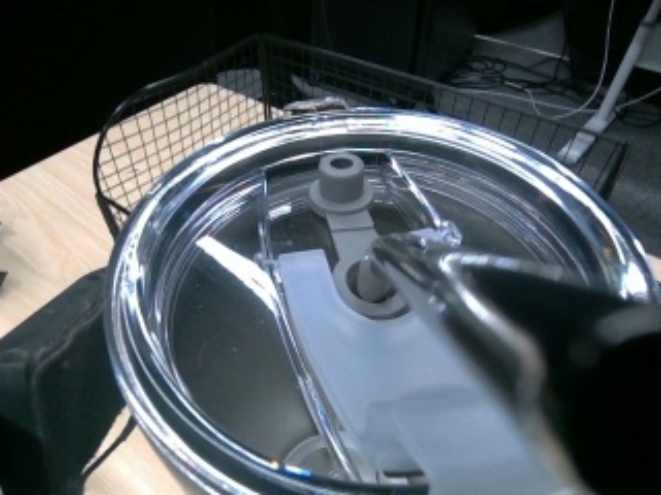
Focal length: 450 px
Would the spot at pixel (579, 67) be more than 80 centimetres from the camera in this shot? Return a boolean.
true
Am I right that the spot at pixel (141, 46) is closer to the camera than the spot at pixel (158, 135), or not? Return a boolean.
false
Distance of the spot at pixel (29, 244) from the lens (cm)? Round it.
roughly 45 centimetres
Could you tell me how far apart the spot at pixel (29, 244) and the spot at pixel (71, 97) really are (cm)? Round it.
roughly 81 centimetres
Please determine how far apart the spot at pixel (579, 67) and the spot at pixel (158, 135) are. Report lengths in cm. Round it.
roughly 190 centimetres
